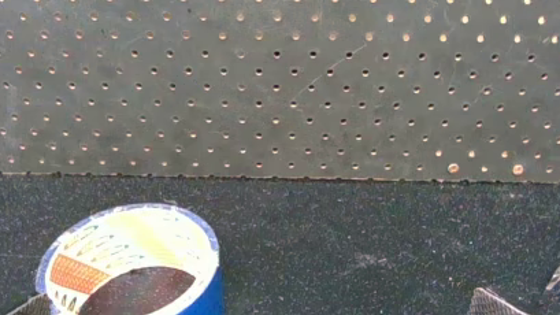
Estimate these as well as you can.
<question>Camera distance of point (386, 126)?</question>
<answer>About 34.7 cm</answer>
<question>Work out whether point (114, 177) or point (556, 254) is the more distant one.</question>
<answer>Point (114, 177)</answer>
<question>Work out how far the tape at pixel (133, 293) is from the camera's viewpoint.</question>
<answer>About 26.9 cm</answer>
<question>I'd like the distance from the camera to point (351, 48).</question>
<answer>About 32.0 cm</answer>
